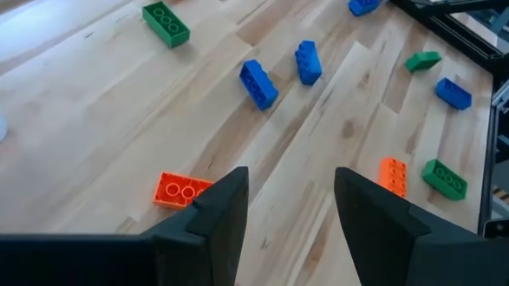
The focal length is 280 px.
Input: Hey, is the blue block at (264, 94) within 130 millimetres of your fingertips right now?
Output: no
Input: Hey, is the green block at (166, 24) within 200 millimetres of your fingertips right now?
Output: no
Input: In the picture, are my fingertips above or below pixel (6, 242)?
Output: above
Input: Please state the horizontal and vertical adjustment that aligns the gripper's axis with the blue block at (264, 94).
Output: 20 millimetres to the left, then 25 millimetres down
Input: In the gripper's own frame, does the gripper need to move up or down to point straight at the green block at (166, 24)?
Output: up
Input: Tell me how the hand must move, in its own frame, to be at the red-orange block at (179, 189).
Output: 107 millimetres to the left, then 101 millimetres down, then 160 millimetres forward
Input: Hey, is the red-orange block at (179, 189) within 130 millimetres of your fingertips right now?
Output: no
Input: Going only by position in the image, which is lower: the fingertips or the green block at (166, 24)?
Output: the fingertips
